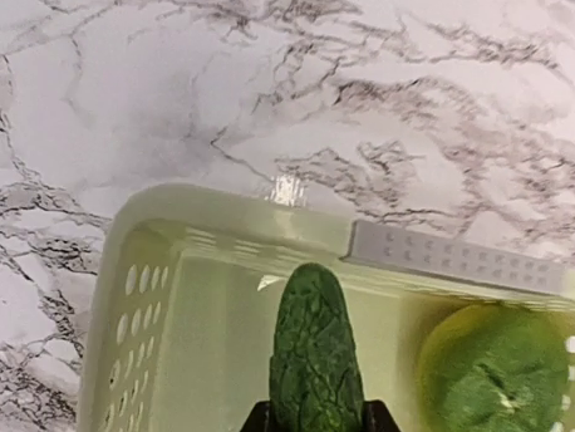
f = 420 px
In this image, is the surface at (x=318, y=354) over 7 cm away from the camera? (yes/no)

Yes.

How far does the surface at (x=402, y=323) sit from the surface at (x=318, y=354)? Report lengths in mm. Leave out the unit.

123

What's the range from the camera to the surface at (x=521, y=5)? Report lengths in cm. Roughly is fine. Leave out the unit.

23

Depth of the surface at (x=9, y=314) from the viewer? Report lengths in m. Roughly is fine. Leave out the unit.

0.17

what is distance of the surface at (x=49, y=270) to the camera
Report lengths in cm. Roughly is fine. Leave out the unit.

18

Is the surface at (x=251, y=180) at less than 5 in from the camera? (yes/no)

No.

